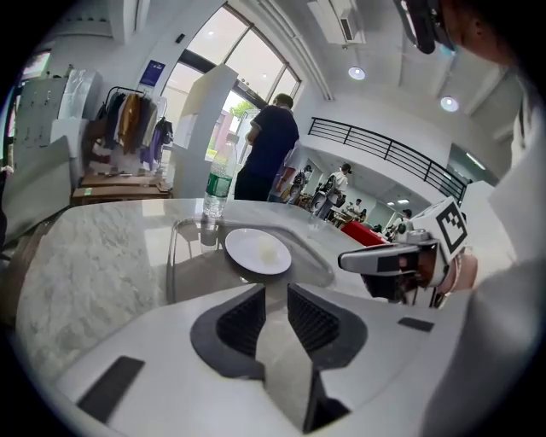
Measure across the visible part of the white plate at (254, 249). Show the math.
Actual size ≈ 15.4 cm
Opposite edges: (226, 239), (290, 264)
Size in pixels = √((290 − 226)² + (264 − 239)²) = 69 px
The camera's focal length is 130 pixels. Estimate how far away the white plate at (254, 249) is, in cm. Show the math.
Distance from the camera = focal length × actual size ÷ size in pixels = 130 × 15.4 ÷ 69 = 29.0 cm
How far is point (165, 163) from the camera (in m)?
1.877
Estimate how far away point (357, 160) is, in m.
3.631
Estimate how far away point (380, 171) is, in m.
3.257
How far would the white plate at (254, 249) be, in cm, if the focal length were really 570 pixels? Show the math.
Distance from the camera = focal length × actual size ÷ size in pixels = 570 × 15.4 ÷ 69 = 127.2 cm
